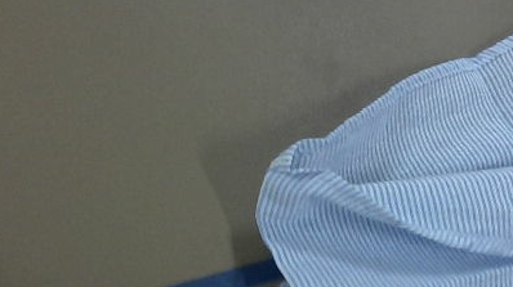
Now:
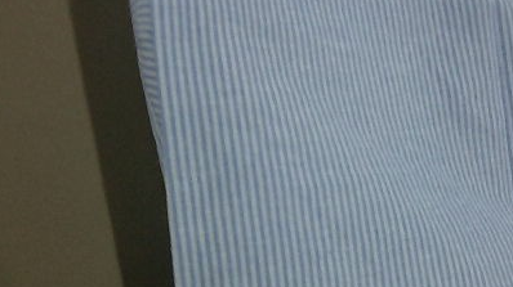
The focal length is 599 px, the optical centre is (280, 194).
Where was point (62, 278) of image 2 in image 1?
out of view
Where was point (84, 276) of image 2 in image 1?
out of view
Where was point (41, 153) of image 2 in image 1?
out of view
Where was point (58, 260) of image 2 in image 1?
out of view
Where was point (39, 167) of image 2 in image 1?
out of view
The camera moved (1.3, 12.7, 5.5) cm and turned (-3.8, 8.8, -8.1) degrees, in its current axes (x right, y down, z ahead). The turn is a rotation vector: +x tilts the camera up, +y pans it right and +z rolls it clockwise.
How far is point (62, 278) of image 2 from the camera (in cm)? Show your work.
Match in image 1: out of view, so can't triangulate
Depth ≈ 16.6 cm
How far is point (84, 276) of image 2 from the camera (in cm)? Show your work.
Match in image 1: out of view, so can't triangulate
Depth ≈ 16.8 cm
